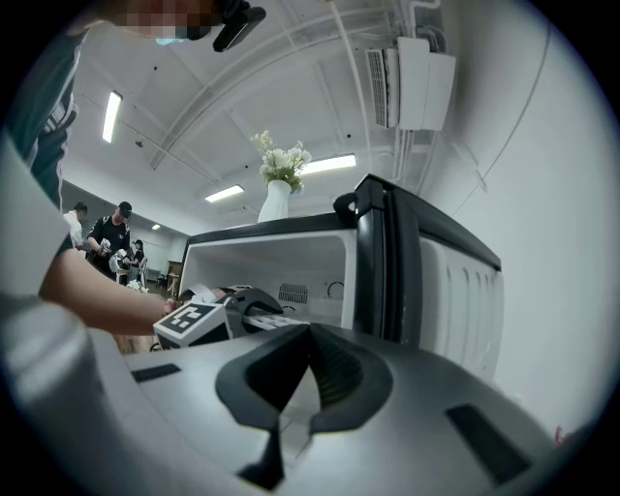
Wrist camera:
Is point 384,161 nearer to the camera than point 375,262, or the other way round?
Point 375,262

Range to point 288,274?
0.39 m

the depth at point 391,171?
2.30 m

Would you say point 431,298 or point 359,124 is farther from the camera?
Point 359,124

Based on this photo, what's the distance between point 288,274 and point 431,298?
0.35 m

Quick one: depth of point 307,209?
3.61 m

